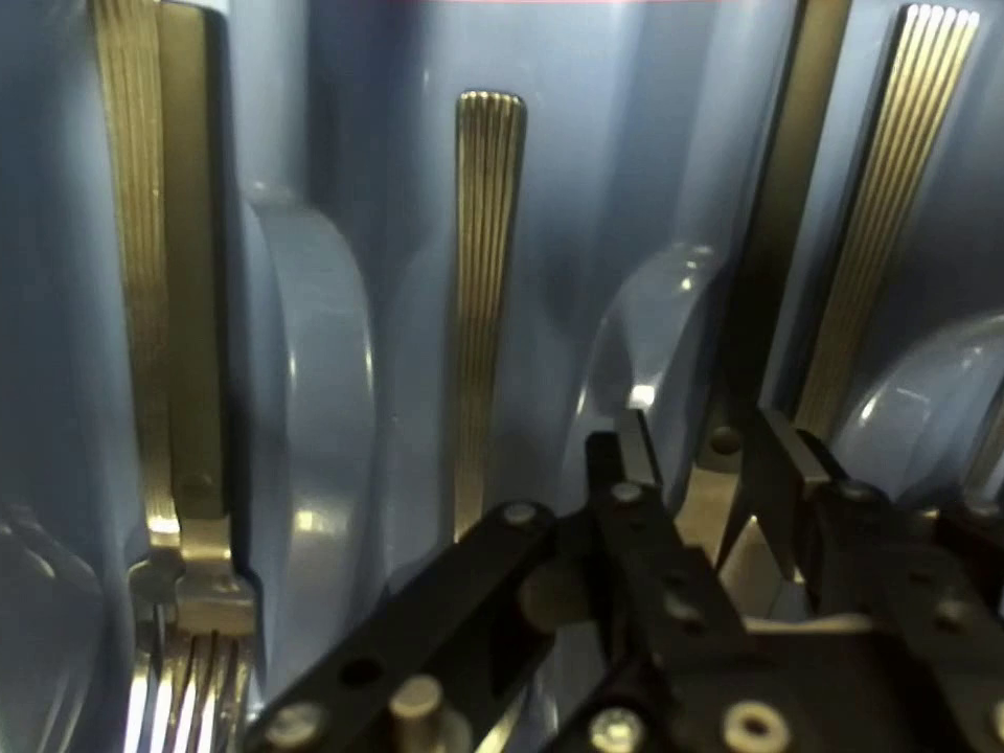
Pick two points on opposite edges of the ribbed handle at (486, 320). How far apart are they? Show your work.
Real size ≈ 9.8 cm
Edges: (483, 503), (491, 92)
Size in pixels = √((491 - 483)² + (503 - 92)²) = 411 px
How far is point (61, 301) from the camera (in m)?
0.158
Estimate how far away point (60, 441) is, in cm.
17.2
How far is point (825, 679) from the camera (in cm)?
8.4
